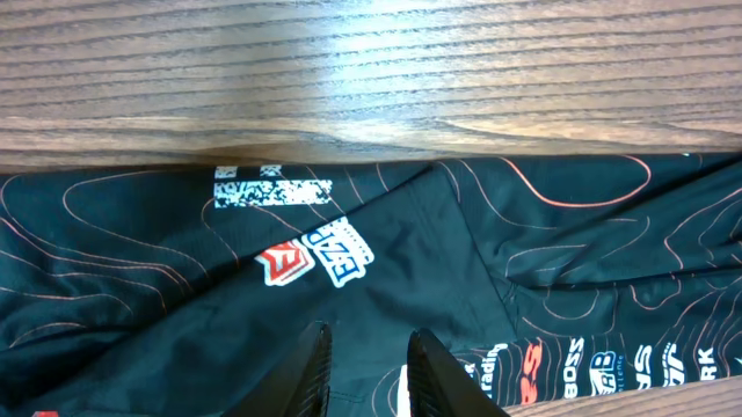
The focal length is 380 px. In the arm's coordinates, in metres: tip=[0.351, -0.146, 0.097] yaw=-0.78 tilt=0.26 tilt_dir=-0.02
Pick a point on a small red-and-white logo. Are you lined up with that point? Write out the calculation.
Small red-and-white logo: at (286, 261)
Going straight down, the gripper lands at: (335, 231)
Offset right in the picture ≈ -0.023 m
Offset up in the picture ≈ -0.015 m
Picture right, in the arm's axes = (cos(yaw), sin(yaw)) = (cos(-0.78), sin(-0.78)) = (0.711, -0.703)
Picture up, in the arm's axes = (-sin(yaw), cos(yaw)) = (0.703, 0.711)
Move = offset right × picture right + offset up × picture up = -0.023 × (0.711, -0.703) + (-0.015) × (0.703, 0.711) = (-0.027, 0.006) m
New position = tip + move = (0.351, -0.146) + (-0.027, 0.006) = (0.324, -0.140) m
Distance to move = √((-0.027)² + 0.006²) = 0.028 m
Lined up (within 0.02 m)? 0.028 ≥ 0.02, so no
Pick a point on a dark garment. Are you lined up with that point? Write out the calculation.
Dark garment: at (560, 261)
Going straight down, the gripper lands at: (335, 231)
Offset right in the picture ≈ 0.129 m
Offset up in the picture ≈ -0.028 m
Picture right, in the arm's axes = (cos(yaw), sin(yaw)) = (cos(-0.78), sin(-0.78)) = (0.711, -0.703)
Picture up, in the arm's axes = (-sin(yaw), cos(yaw)) = (0.703, 0.711)
Move = offset right × picture right + offset up × picture up = 0.129 × (0.711, -0.703) + (-0.028) × (0.703, 0.711) = (0.072, -0.111) m
New position = tip + move = (0.351, -0.146) + (0.072, -0.111) = (0.423, -0.257) m
Distance to move = √(0.072² + (-0.111)²) = 0.132 m
Lined up (within 0.02 m)? 0.132 ≥ 0.02, so no
